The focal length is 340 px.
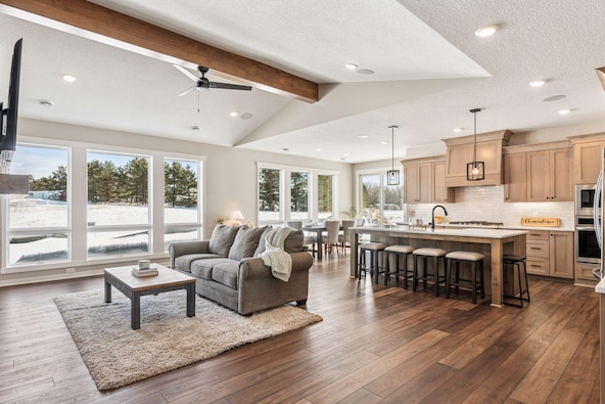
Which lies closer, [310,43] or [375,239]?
[310,43]

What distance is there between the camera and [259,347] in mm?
3015

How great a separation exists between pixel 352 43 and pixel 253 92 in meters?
2.72

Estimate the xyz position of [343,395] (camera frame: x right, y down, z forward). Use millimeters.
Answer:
(271, 1271, 2252)

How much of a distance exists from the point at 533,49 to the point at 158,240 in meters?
6.59

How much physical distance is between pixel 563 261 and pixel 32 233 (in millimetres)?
8644

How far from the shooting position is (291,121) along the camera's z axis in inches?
252

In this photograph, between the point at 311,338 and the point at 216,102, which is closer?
the point at 311,338

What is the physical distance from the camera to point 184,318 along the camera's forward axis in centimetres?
369

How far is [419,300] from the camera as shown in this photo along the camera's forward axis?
448cm

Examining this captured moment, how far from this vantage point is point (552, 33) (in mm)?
2831

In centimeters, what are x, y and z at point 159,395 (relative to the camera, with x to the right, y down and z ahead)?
(-94, 128, 225)

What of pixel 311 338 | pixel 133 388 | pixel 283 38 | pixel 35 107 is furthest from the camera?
pixel 35 107

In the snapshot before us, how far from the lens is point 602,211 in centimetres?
302

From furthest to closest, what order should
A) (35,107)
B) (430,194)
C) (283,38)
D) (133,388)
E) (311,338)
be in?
(430,194), (35,107), (283,38), (311,338), (133,388)

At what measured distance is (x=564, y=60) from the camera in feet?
11.0

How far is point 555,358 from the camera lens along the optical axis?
278 cm

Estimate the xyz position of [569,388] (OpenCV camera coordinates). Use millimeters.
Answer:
(1813, 1264, 2346)

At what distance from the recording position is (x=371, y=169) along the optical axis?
10637mm

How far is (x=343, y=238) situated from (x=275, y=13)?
20.3ft

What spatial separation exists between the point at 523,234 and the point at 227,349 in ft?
13.8

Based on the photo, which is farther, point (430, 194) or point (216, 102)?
point (430, 194)

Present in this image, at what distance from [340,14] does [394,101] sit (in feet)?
6.45
